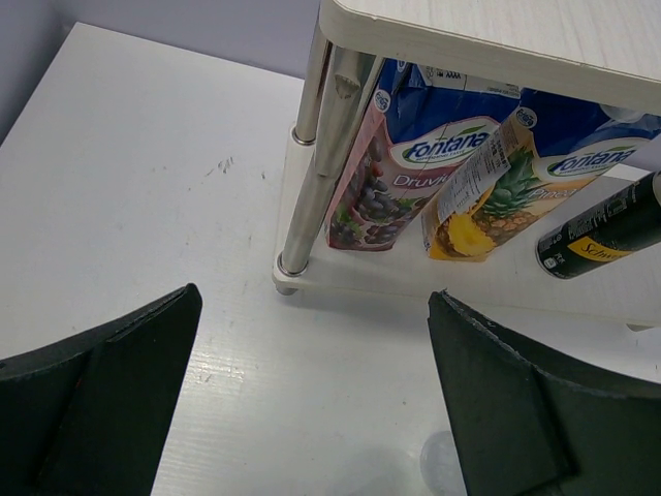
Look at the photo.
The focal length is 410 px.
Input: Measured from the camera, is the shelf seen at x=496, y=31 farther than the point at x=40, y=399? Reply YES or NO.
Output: YES.
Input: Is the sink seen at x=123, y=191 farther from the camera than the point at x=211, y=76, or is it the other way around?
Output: I don't see the sink anywhere in the frame.
